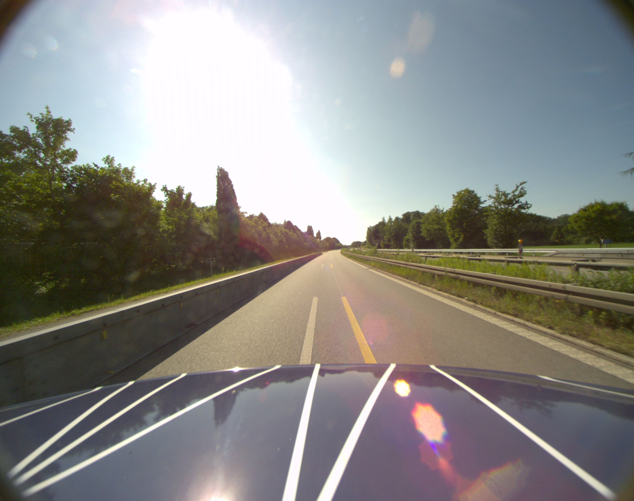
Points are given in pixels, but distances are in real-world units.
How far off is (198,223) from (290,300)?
17.9 meters

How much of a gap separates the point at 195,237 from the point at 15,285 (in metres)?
11.9

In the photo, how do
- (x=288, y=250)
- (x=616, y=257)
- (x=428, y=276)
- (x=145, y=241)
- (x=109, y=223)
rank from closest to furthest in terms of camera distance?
(x=428, y=276) < (x=616, y=257) < (x=109, y=223) < (x=145, y=241) < (x=288, y=250)

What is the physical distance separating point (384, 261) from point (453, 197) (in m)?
23.6

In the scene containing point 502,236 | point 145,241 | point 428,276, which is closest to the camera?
point 428,276

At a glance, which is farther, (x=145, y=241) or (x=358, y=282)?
(x=145, y=241)

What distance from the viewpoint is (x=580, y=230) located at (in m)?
17.9

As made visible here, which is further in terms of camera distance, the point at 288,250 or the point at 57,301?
the point at 288,250

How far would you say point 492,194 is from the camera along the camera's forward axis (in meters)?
24.7

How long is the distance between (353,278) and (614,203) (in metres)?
21.8

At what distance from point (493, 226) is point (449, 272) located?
24430 millimetres

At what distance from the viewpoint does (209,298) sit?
5476 millimetres

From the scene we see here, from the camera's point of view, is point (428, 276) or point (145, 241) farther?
point (145, 241)

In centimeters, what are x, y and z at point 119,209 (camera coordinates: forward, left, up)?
(1196, 1066, 231)

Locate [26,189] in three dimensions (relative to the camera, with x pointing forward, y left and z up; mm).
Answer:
(11917, 15621, 3365)

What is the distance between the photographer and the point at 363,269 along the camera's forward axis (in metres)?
17.6

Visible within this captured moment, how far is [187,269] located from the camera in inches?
827

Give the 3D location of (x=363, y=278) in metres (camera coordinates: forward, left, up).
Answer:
(12.35, -2.49, -1.42)

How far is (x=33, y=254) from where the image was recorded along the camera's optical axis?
12307 mm

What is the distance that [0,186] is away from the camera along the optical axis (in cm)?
960

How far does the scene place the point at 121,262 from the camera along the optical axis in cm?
1334

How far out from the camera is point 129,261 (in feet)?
47.6

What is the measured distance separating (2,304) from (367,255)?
2424 centimetres
